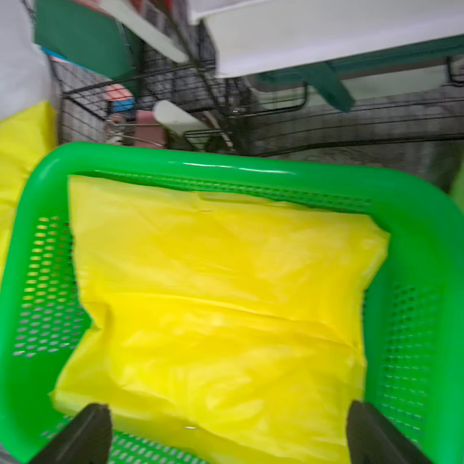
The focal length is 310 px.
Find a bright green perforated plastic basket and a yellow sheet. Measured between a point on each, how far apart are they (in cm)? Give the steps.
Bright green perforated plastic basket: pixel (426, 292), depth ≈ 21.1 cm
Yellow sheet: pixel (219, 353), depth ≈ 26.6 cm
Offset in the image plane ≈ 15.7 cm
Depth offset = 26.6 - 21.1 = 5.5 cm
Distance = sqrt(offset in the image plane^2 + depth offset^2) = sqrt(15.7^2 + 5.5^2) = 16.6 cm
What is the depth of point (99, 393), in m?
0.297
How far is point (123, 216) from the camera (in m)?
0.277
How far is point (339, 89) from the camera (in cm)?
22.7
